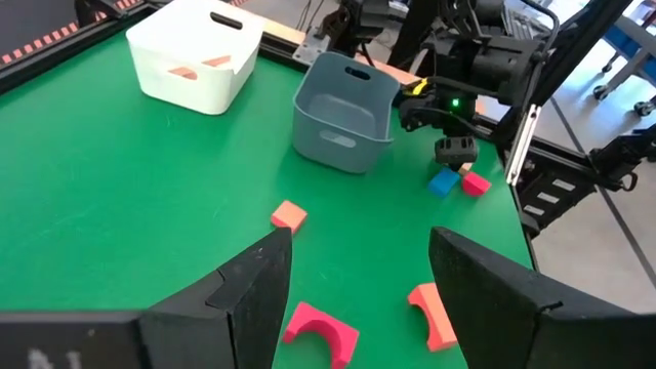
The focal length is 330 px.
Sideways bump of the red curved block at (424, 296) with the gripper: trailing edge is right or left, camera view? -> left
Taking image rows numbered from the bottom, is the row of the blue cube at (443, 182) minus the row of the red curved block at (424, 296) negative or positive? -> positive
To drag the blue cube at (443, 182) toward the centre of the photo, which way should it be pulled, left or right? -> left
Would the blue cube at (443, 182) need a longer hook than the red curved block at (424, 296) to pull it in to the camera? -> yes
